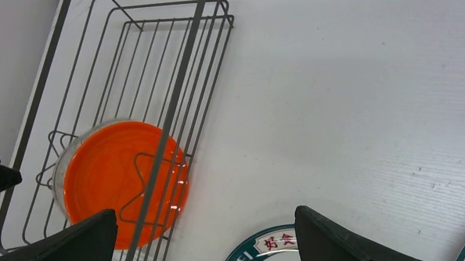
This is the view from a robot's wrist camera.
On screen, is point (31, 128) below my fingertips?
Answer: No
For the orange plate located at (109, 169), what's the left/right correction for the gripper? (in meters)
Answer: Left: 0.111 meters
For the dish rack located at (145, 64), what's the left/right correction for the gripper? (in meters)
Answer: Left: 0.104 meters
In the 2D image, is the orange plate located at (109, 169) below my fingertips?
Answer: No
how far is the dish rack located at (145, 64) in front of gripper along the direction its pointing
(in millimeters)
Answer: 369 millimeters
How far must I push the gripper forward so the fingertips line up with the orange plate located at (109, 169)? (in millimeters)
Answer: 141 millimeters
